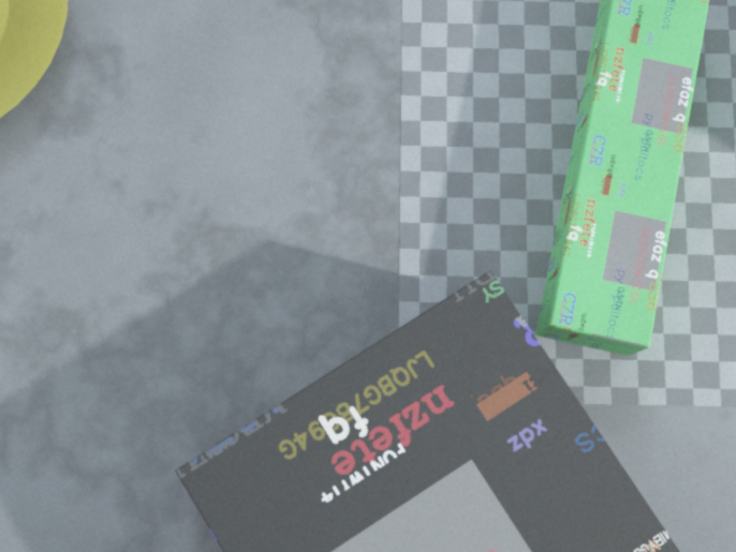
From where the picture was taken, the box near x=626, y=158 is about 45.8 centimeters away.
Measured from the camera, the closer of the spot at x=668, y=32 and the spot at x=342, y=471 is the spot at x=342, y=471.
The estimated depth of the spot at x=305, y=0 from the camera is 50.7 centimeters.
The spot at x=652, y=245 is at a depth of 45.0 centimeters.
